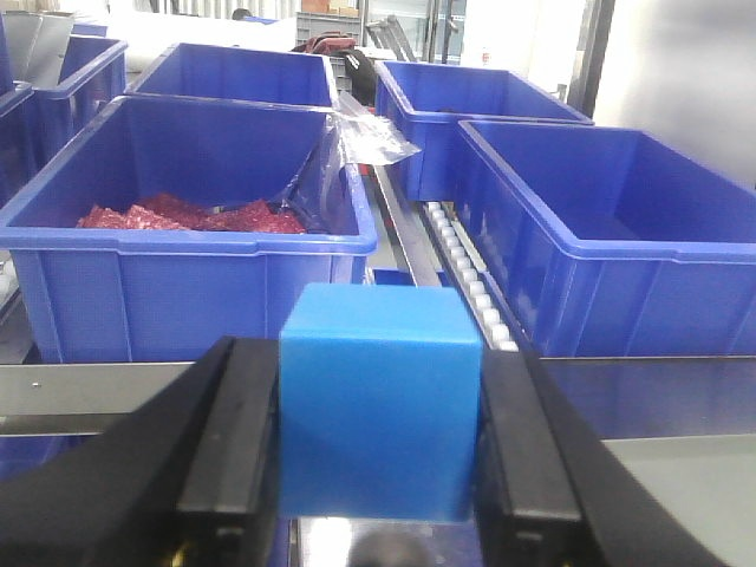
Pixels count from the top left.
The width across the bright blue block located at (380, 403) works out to 3.4 cm.
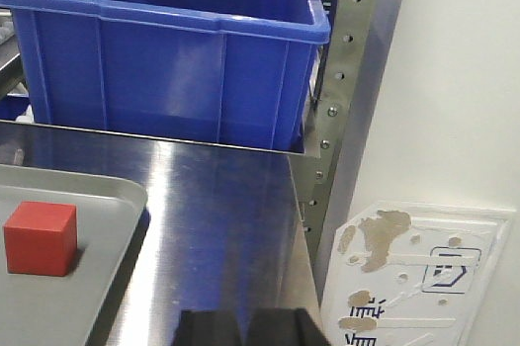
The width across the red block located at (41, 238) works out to 4.4 cm.
